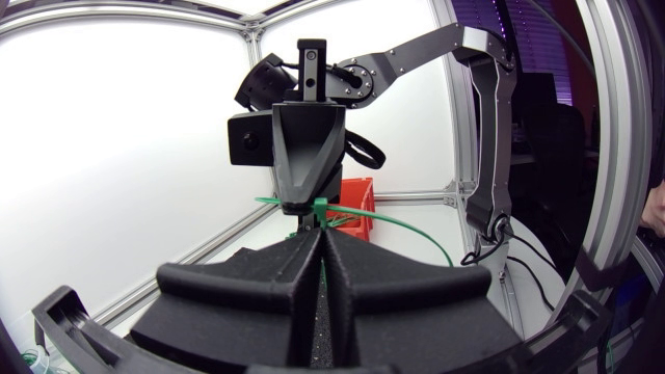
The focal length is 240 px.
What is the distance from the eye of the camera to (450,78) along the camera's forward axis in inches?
23.41

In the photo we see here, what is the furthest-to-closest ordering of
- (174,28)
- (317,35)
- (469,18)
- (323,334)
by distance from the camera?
(469,18) → (317,35) → (174,28) → (323,334)

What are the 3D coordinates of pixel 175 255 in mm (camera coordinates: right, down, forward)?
(-430, 249, 556)

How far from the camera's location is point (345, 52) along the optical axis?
2.445 ft

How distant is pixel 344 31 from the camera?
2.369ft

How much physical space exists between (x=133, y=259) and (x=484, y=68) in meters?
0.872

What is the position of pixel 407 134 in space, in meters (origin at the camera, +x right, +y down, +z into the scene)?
(0.283, -0.116, 0.744)

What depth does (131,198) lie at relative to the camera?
0.455 metres

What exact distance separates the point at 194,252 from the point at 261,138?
0.586 metres

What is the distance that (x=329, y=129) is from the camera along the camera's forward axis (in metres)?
0.150

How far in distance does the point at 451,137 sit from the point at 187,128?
0.835 metres

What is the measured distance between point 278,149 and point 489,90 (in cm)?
35.8

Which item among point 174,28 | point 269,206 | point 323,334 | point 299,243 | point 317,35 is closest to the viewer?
point 299,243

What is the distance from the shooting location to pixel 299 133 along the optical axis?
0.495ft

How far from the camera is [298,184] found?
4.28 inches

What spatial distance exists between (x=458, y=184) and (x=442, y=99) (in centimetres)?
27.8

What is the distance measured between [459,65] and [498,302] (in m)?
0.625

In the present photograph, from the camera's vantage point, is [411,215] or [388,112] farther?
[388,112]

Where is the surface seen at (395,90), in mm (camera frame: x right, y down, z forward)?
(238, -258, 718)

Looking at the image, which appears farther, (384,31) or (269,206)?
(269,206)

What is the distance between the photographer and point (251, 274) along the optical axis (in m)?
0.045

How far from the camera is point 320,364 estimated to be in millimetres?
256

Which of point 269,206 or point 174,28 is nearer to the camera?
point 174,28
